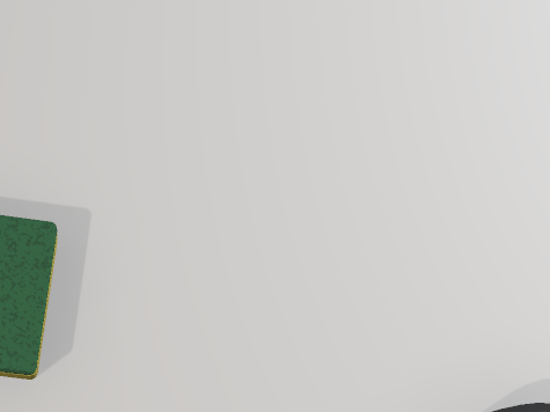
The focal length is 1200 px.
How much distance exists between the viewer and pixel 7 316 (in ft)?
1.64

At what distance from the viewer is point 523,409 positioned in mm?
520

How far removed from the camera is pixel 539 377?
1.834 ft

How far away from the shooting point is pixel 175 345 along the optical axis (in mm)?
535

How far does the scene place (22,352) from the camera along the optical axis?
498 mm

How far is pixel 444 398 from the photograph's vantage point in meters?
0.55

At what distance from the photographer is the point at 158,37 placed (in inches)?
22.37
